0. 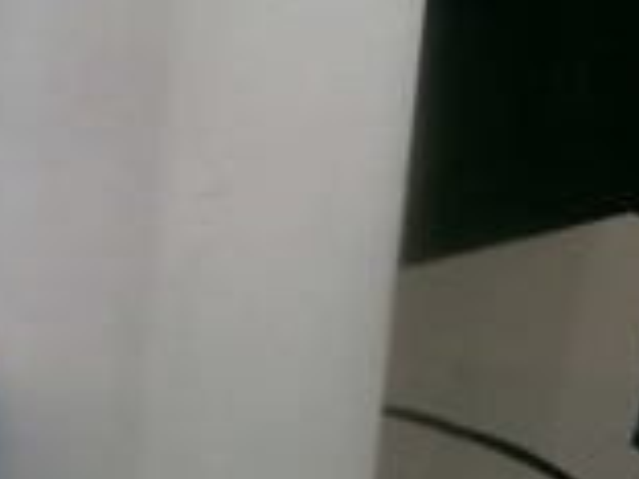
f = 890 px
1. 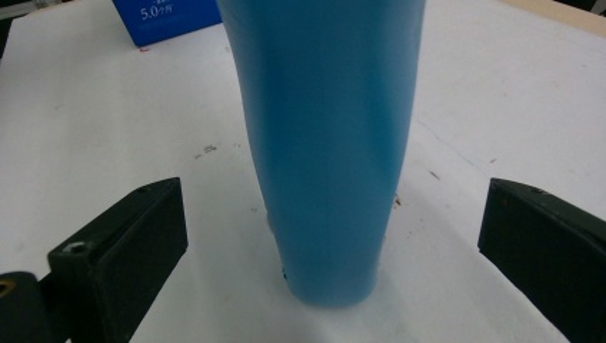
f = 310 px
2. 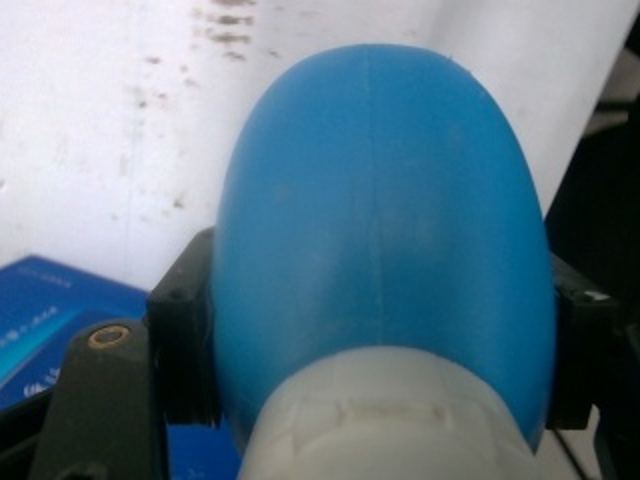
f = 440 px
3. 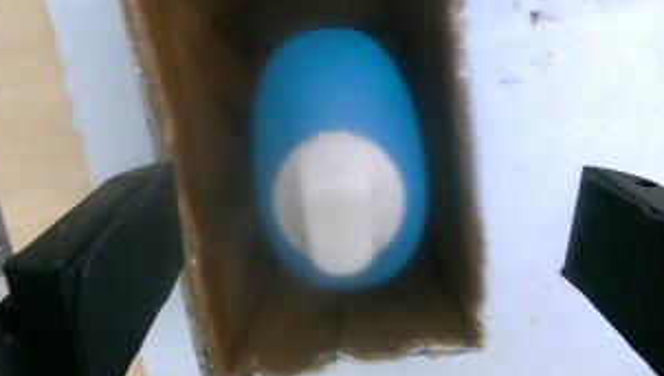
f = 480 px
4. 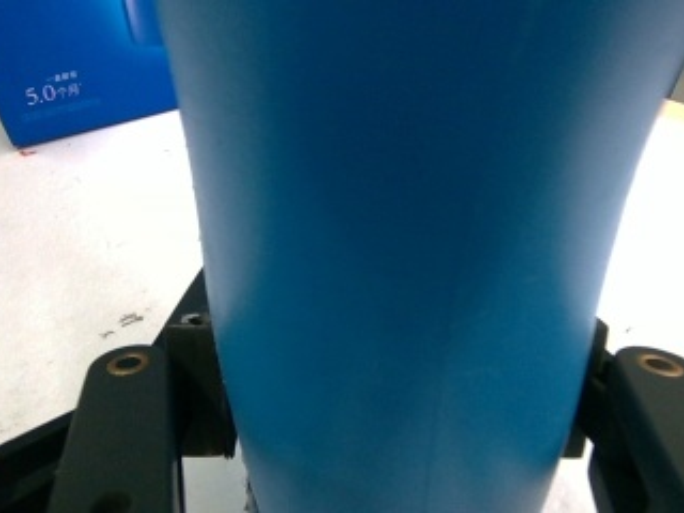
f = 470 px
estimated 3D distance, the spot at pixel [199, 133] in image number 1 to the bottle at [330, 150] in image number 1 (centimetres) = 18
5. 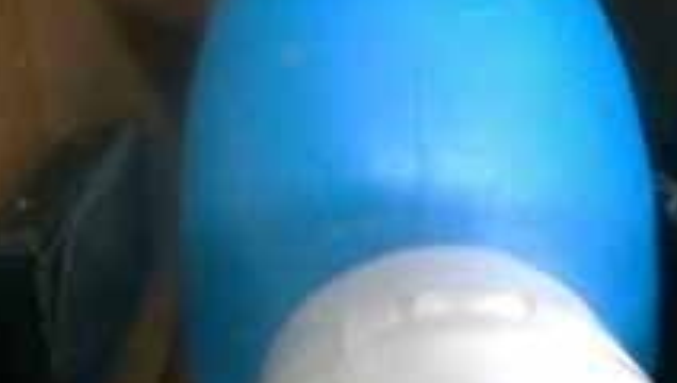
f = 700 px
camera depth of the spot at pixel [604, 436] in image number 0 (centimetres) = 113
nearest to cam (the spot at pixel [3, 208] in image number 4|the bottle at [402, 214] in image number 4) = bottle at [402, 214] in image number 4
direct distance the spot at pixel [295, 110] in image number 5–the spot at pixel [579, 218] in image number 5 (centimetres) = 3
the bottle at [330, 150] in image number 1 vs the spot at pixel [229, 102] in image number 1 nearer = bottle at [330, 150] in image number 1
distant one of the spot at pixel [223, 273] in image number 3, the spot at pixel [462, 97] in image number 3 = spot at pixel [223, 273] in image number 3
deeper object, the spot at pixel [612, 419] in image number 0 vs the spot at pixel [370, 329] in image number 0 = spot at pixel [612, 419] in image number 0
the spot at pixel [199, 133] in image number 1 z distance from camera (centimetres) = 23
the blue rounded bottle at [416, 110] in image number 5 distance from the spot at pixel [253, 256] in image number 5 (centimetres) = 2
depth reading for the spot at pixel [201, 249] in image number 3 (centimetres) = 16
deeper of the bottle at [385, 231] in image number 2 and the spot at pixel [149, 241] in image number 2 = spot at pixel [149, 241] in image number 2
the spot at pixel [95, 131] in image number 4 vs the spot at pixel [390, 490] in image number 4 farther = spot at pixel [95, 131] in image number 4
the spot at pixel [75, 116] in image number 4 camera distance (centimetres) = 30
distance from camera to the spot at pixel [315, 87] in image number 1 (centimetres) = 7
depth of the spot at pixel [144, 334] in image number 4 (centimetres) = 17
